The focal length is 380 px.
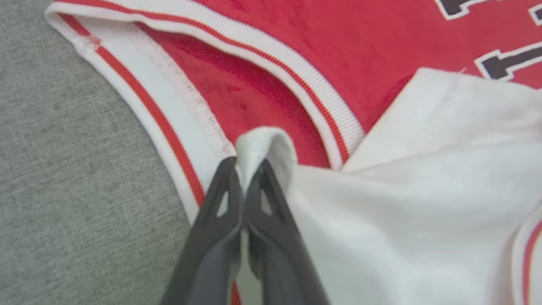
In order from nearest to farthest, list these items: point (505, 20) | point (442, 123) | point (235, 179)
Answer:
point (235, 179), point (442, 123), point (505, 20)

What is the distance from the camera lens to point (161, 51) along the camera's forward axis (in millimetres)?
132

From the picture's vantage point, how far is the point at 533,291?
122mm

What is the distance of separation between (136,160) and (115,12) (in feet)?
0.179

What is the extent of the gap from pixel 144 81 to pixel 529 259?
0.458ft

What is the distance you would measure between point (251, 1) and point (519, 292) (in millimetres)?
134

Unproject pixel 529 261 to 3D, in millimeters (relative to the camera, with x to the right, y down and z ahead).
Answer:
(82, 34, 125)

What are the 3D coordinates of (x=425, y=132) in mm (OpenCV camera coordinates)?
(54, -7, 136)

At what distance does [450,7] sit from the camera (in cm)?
16.6

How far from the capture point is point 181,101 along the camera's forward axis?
127 millimetres

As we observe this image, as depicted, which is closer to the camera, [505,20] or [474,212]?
[474,212]

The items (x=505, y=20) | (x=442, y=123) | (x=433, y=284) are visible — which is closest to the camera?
(x=433, y=284)

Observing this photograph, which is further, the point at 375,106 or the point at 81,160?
the point at 375,106

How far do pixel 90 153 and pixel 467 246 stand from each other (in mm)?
125

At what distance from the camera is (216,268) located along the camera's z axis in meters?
0.070

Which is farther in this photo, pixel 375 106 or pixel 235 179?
pixel 375 106

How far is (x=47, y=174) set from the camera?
11.2cm

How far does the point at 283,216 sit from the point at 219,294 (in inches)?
0.93

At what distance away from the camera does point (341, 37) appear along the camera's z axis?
0.147 metres

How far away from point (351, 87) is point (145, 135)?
0.076 metres

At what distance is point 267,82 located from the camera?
136 mm

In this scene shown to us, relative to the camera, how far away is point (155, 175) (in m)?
0.119

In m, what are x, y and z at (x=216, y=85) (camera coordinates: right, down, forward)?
(-0.019, -0.024, 0.132)
